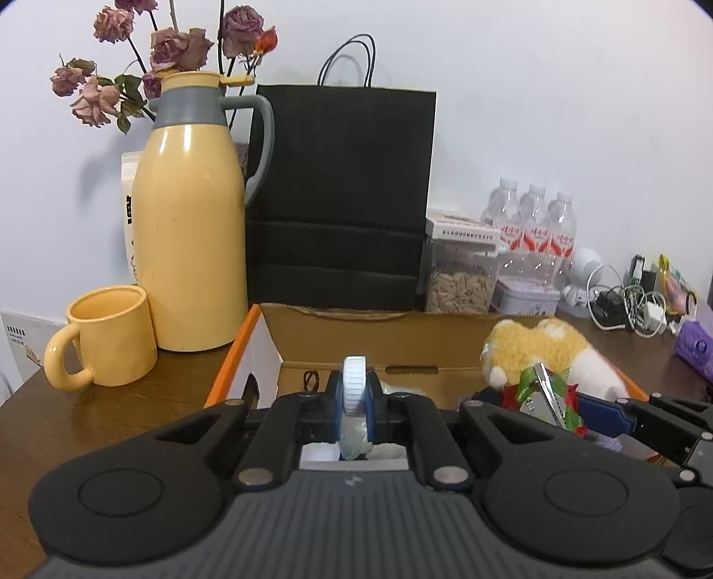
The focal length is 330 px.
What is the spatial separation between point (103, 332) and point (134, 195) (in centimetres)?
15.0

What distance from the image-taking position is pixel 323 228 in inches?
17.66

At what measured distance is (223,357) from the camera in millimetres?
343

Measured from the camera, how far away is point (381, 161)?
0.42 meters

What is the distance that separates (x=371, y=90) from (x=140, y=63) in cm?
43.4

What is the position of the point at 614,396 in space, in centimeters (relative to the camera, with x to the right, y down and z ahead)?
(18.0, 6.9, 17.1)

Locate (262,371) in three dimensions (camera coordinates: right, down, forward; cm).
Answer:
(-7.9, 6.4, 27.3)

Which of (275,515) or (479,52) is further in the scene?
(479,52)

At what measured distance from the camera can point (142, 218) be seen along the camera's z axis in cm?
29.0

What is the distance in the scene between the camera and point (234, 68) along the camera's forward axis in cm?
44.1

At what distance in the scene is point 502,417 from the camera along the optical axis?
0.273 ft

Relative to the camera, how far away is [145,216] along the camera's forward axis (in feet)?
0.94

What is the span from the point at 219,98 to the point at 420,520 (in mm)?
388

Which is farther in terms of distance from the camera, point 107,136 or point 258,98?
point 107,136

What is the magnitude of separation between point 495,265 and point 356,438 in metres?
0.35

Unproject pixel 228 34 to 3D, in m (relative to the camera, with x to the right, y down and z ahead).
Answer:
(-0.149, -0.313, 0.283)

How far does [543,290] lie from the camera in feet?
1.53

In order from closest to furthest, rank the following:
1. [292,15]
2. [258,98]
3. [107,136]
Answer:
1. [258,98]
2. [292,15]
3. [107,136]

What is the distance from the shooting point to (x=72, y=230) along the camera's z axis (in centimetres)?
54.0

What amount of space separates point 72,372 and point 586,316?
0.81 m

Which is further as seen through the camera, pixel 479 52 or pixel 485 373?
pixel 479 52

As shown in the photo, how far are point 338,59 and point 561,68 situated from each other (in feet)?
1.42

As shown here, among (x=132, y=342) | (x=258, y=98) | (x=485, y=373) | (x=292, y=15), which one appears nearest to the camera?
(x=485, y=373)
